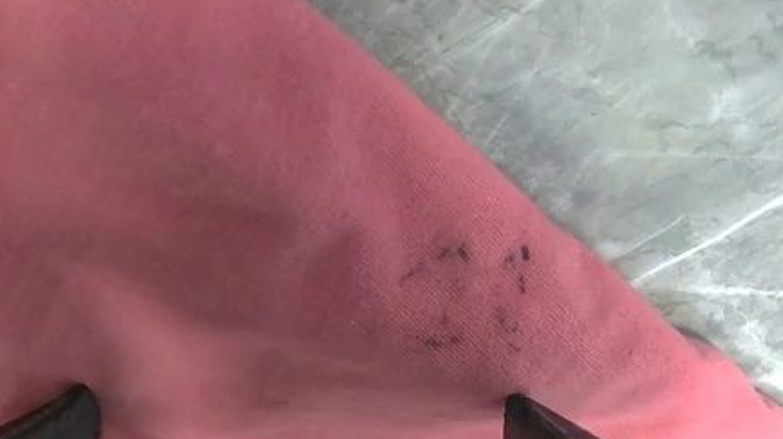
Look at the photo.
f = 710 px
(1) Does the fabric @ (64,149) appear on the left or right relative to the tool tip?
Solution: left
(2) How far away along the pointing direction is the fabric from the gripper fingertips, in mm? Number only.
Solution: 10
